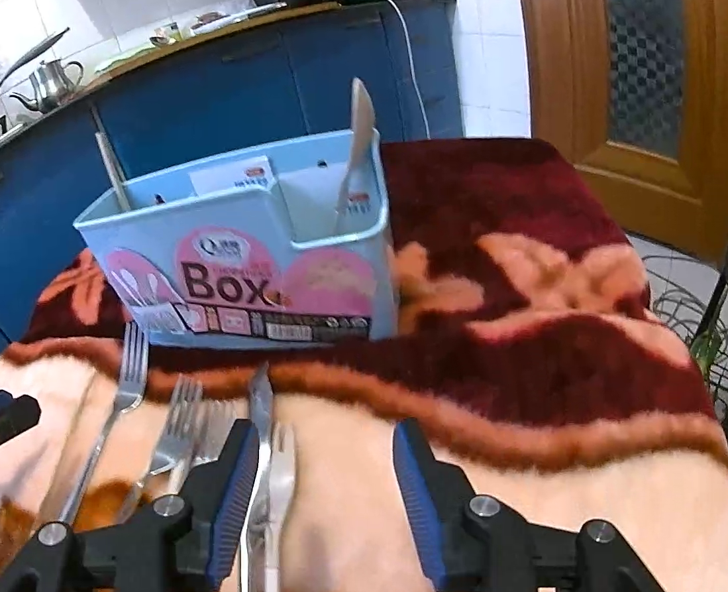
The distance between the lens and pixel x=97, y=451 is 19.7 centimeters.
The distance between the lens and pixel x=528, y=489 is 15.2 centimeters.
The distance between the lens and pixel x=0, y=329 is 54.9 centimeters.
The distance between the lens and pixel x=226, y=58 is 72.9 centimeters.
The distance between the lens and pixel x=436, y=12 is 115.4 centimeters.
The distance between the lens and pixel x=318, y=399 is 20.9 centimeters.
